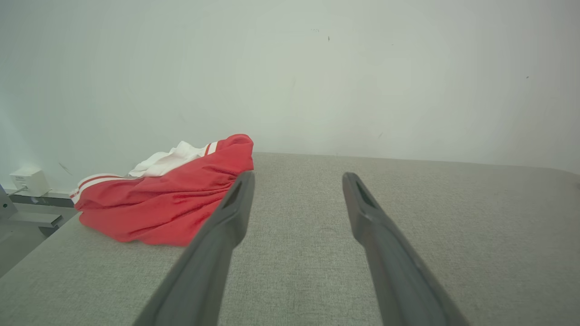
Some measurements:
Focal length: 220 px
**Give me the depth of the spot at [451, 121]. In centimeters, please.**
About 63.6 centimeters.

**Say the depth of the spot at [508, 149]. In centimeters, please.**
About 67.0 centimeters.

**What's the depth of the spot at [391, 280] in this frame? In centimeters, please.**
About 6.2 centimeters.

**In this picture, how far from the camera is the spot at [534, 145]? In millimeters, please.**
About 661 millimeters.

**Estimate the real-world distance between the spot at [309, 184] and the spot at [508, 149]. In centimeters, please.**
About 73.5 centimeters.

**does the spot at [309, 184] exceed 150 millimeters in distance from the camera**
Yes.

